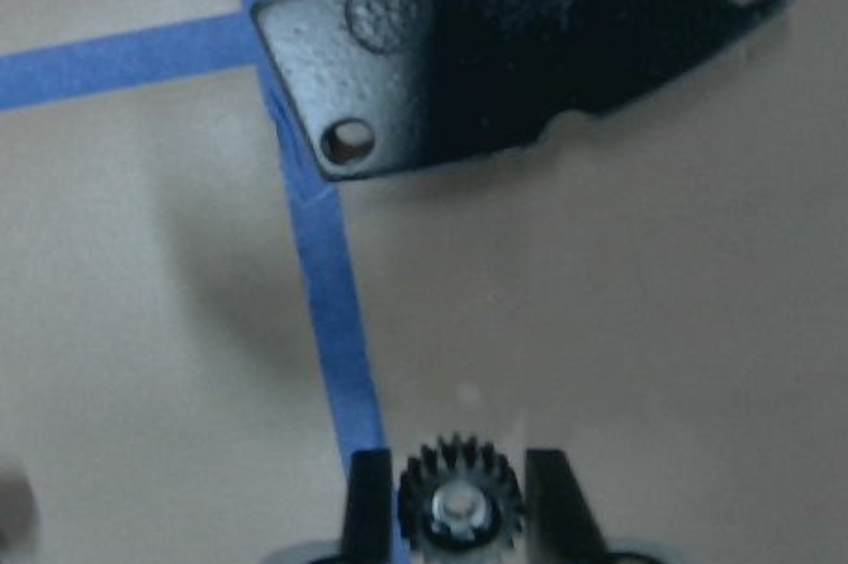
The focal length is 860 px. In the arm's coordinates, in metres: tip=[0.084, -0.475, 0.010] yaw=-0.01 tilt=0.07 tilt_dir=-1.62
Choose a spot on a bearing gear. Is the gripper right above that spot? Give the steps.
Bearing gear: at (457, 488)
Spot straight below the gripper: (457, 502)
Error right in the image ≈ 0.000 m
Error up in the image ≈ 0.008 m
Image right, in the arm's axes = (cos(yaw), sin(yaw)) = (cos(-0.01), sin(-0.01)) = (1.000, -0.010)
Image up, in the arm's axes = (-sin(yaw), cos(yaw)) = (0.010, 1.000)
Move = error right × image right + error up × image up = 0.000 × (1.000, -0.010) + 0.008 × (0.010, 1.000) = (0.000, 0.008) m
Goal = tip + move = (0.084, -0.475) + (0.000, 0.008) = (0.084, -0.467) m
Length of the move = √(0.000² + 0.008²) = 0.008 m
Lined up (within 0.02 m)? 0.008 < 0.02, so yes
